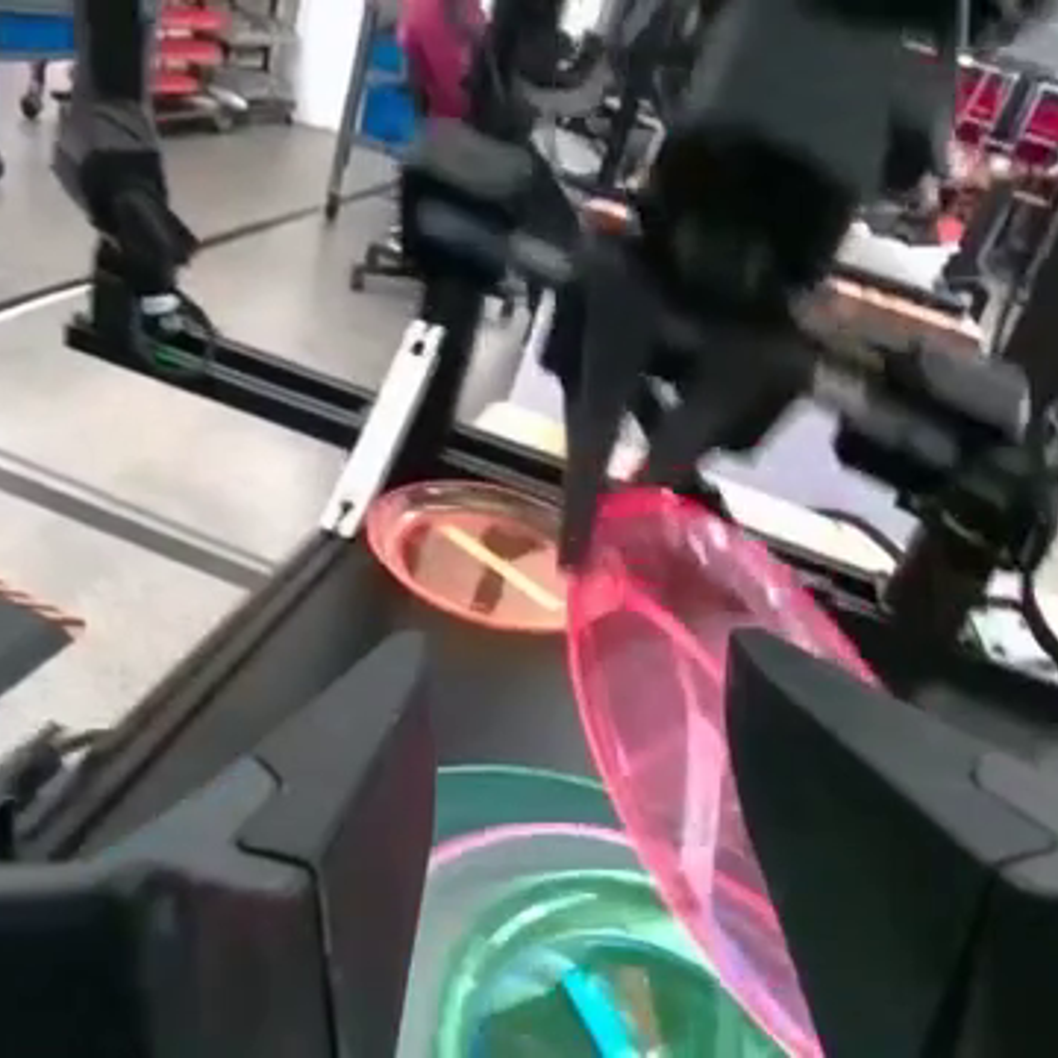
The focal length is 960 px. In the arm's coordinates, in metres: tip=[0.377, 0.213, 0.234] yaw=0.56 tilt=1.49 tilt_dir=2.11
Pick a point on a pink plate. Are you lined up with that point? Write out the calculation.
Pink plate: at (677, 583)
Spot straight below the gripper: below the picture
Gap right in the picture ≈ 0.046 m
Gap up in the picture ≈ 0.111 m
Picture right, in the arm's axes = (cos(yaw), sin(yaw)) = (cos(0.56), sin(0.56)) = (0.847, 0.531)
Picture up, in the arm's axes = (-sin(yaw), cos(yaw)) = (-0.531, 0.847)
Move = gap right × picture right + gap up × picture up = 0.046 × (0.847, 0.531) + 0.111 × (-0.531, 0.847) = (-0.020, 0.118) m
Target = tip + move = (0.377, 0.213) + (-0.020, 0.118) = (0.357, 0.331) m
Distance to move = √((-0.020)² + 0.118²) = 0.120 m
Lined up (within 0.02 m)? 0.120 ≥ 0.02, so no
